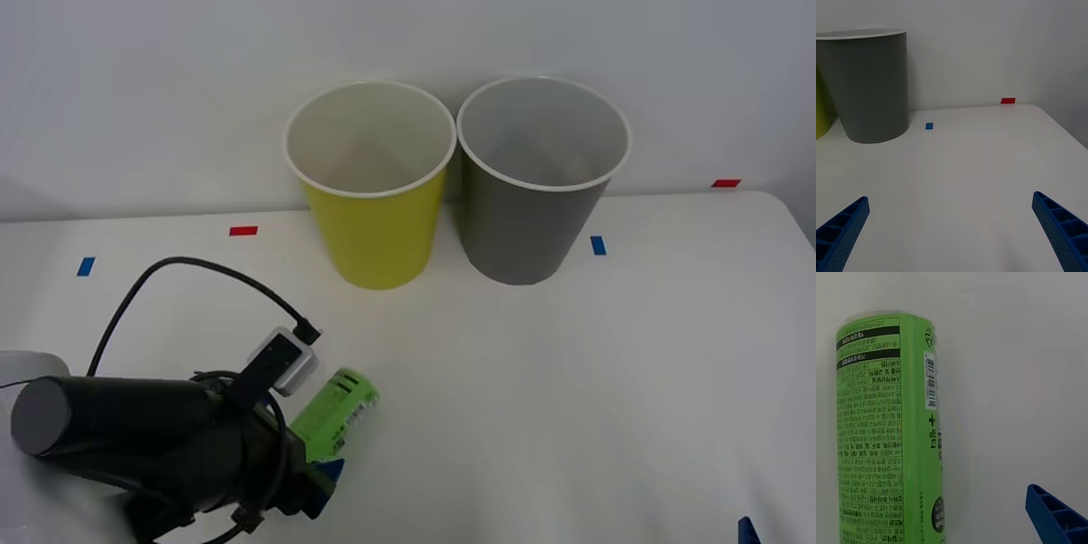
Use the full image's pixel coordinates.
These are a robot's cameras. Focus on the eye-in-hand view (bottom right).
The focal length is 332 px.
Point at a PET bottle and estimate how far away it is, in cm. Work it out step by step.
Position in the image: (888, 470)
Edge pixels: (839, 493), (942, 490)
Size in the image = √((942 - 839)² + (493 - 490)²) = 103 px
True size ≈ 5.9 cm
Depth = focal length × true size / size in the image = 332 × 5.9 / 103 = 19.0 cm
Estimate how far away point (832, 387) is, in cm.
24.0
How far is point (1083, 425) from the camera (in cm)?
22.2
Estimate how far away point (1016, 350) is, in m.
0.234
